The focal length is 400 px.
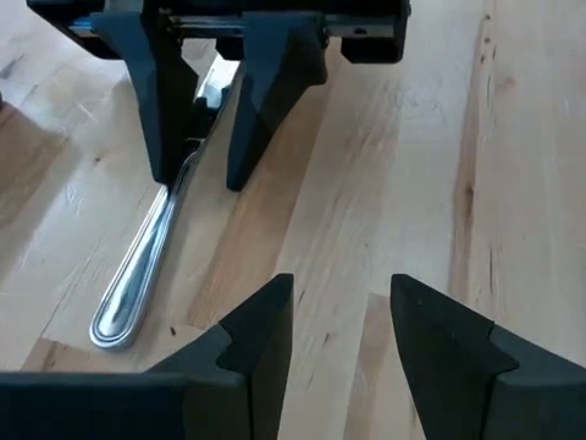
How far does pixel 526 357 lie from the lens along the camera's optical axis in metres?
0.06

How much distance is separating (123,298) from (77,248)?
0.121ft

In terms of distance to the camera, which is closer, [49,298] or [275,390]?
[275,390]

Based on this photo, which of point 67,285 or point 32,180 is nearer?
point 67,285

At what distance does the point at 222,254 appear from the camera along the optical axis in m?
0.19

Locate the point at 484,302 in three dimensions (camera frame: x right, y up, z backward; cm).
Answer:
(8.4, -3.6, -17.1)

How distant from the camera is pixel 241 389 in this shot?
0.178ft

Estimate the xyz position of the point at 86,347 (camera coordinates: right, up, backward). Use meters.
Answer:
(-0.085, -0.053, -0.165)

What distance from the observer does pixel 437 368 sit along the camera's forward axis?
7.6 cm

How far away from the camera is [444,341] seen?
0.07 meters

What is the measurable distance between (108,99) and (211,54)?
70 mm

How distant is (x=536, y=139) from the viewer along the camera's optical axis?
0.711 feet

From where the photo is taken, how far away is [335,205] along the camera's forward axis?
198 mm

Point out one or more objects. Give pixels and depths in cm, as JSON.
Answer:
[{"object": "slim silver utensil", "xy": [147, 263], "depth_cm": 18.4}]

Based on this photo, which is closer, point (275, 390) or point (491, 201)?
point (275, 390)

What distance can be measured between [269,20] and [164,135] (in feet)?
0.24

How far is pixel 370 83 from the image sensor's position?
0.24 metres
